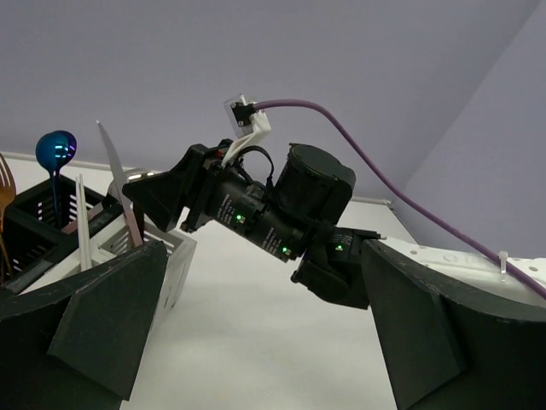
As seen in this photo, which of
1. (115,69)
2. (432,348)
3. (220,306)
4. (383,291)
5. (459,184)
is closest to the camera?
(432,348)

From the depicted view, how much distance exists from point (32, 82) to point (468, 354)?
76.0 cm

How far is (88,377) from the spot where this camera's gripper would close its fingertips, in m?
0.081

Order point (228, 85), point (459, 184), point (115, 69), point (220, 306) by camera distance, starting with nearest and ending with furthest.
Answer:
point (220, 306) → point (115, 69) → point (228, 85) → point (459, 184)

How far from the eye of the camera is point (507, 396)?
0.061 meters

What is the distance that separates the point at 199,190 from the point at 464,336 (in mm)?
308

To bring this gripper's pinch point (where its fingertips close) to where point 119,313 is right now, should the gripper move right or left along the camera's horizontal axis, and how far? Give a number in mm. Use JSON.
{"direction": "left", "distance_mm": 43}

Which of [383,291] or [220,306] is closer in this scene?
[383,291]

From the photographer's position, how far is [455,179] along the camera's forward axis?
0.951 metres

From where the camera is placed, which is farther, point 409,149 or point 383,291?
point 409,149

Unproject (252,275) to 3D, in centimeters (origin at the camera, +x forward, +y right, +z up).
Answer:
(63.2, -4.3, -12.4)

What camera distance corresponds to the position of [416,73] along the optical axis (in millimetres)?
832

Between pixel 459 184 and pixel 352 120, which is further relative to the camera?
pixel 459 184

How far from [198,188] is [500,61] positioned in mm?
913

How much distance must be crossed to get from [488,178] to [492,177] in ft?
0.034

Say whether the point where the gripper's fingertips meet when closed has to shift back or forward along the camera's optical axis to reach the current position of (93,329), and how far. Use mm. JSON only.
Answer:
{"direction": "back", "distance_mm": 60}

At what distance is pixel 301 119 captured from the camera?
32.35 inches

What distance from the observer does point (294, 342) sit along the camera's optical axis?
55.1cm

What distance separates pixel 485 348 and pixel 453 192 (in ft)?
3.331

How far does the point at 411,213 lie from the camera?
1080 mm

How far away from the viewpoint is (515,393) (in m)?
0.059

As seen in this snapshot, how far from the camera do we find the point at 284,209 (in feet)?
1.077

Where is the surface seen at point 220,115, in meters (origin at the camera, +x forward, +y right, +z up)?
(0.752, -0.124, 0.212)

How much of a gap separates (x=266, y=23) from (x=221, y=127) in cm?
23.9

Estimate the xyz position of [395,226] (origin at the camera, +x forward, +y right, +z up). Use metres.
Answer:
(0.999, 0.360, -0.051)

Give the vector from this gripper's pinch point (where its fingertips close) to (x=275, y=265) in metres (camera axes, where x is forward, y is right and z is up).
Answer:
(0.527, 0.007, -0.096)

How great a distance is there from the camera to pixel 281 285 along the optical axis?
638mm
